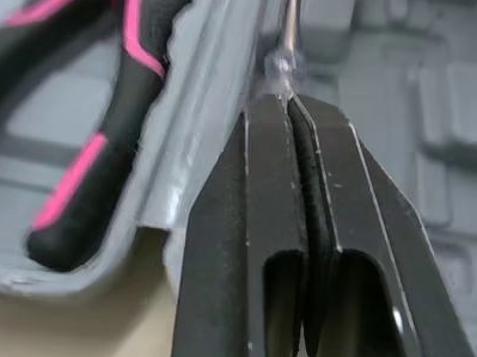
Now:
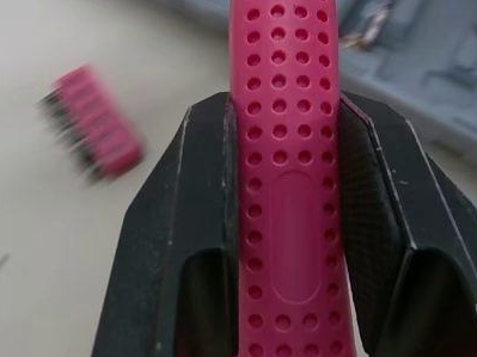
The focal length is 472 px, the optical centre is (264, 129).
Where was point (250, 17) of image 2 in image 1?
moved
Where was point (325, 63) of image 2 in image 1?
moved
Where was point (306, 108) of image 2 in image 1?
moved
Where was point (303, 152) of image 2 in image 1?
moved
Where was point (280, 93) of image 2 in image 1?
moved
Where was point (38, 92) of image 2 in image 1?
out of view
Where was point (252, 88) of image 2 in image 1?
moved
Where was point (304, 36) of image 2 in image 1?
moved
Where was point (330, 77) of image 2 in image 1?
moved
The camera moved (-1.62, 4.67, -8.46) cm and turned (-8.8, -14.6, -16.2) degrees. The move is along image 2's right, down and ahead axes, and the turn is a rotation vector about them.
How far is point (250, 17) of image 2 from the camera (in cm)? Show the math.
Match in image 1: it moved, so can't triangulate
Depth ~ 9.4 cm
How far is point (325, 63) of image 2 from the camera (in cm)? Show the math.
Match in image 1: it moved, so can't triangulate
Depth ~ 9.0 cm
